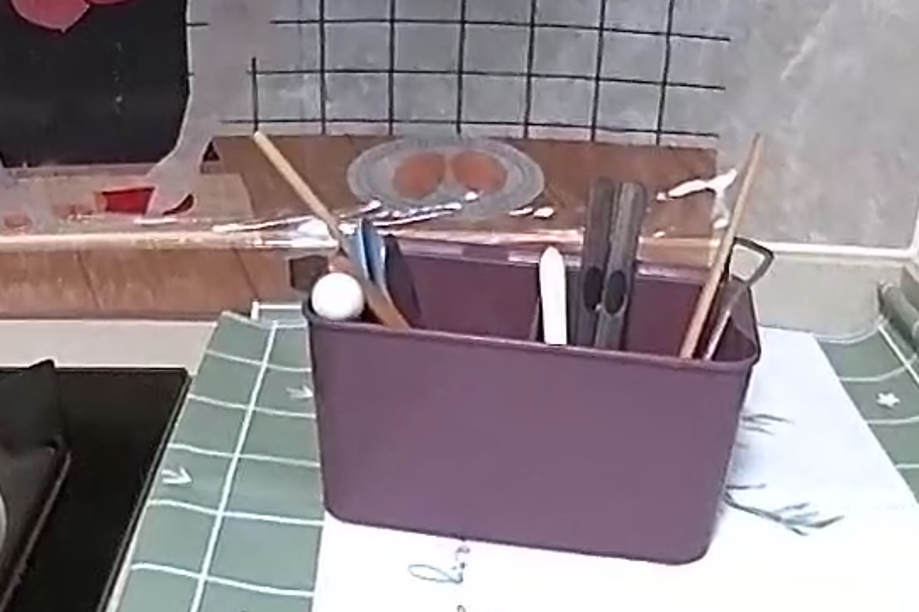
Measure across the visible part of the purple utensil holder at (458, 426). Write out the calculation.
Actual span ≈ 18.0 cm
Opposite edges: (312, 373), (738, 425)
Span in the image = √((738 - 312)² + (425 - 373)²) = 429 px
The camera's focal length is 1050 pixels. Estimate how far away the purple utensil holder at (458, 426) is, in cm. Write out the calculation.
Distance from the camera = focal length · actual span / span in the image = 1050 · 18.0 / 429 = 44.1 cm
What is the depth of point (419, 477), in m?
0.459
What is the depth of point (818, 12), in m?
0.568
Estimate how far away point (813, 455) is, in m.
0.538
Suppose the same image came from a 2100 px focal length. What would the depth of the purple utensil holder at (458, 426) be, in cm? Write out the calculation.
Distance from the camera = focal length · actual span / span in the image = 2100 · 18.0 / 429 = 88.1 cm
